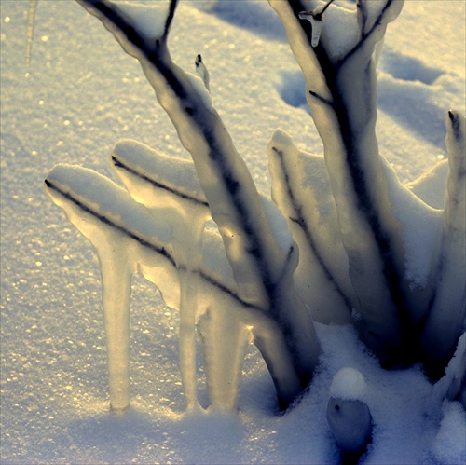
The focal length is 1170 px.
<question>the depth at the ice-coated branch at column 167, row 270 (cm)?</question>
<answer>The depth is 97.3 cm.</answer>
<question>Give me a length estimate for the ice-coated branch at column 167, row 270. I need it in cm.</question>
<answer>I make the ice-coated branch at column 167, row 270 about 27.0 cm.</answer>
